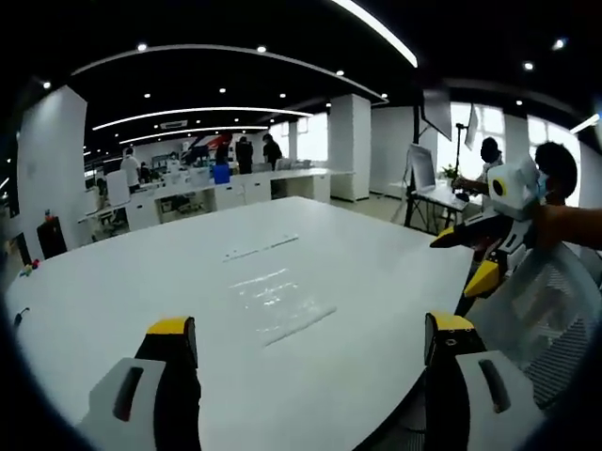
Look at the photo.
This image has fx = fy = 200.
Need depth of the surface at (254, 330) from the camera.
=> 13.3 in.
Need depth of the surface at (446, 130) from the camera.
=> 31.2 in.
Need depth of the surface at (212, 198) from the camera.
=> 97.4 in.
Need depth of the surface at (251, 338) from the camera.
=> 12.5 in.
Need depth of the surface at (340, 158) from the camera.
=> 184.1 in.
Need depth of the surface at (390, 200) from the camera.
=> 191.8 in.
